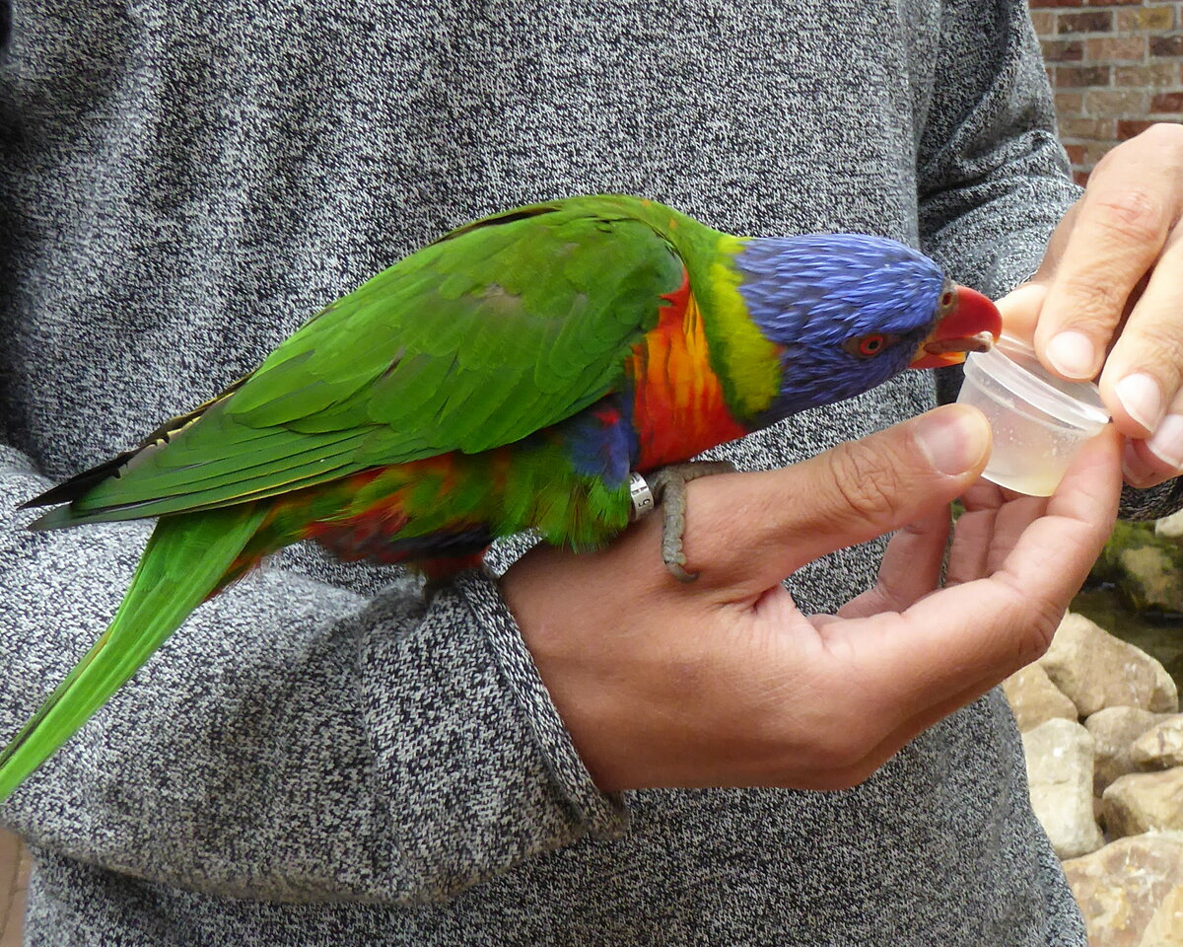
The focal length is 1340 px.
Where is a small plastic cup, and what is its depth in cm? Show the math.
Pixel: (1029, 415)
Opposite edges: (993, 348), (1063, 477)
Apparent size = √((1063 - 993)² + (477 - 348)²) = 147 px
Real size ≈ 4.2 cm
Depth = focal length · real size / apparent size = 1340 · 4.2 / 147 = 38.3 cm
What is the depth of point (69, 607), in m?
0.351
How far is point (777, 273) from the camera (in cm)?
38.0
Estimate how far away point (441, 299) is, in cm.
36.4
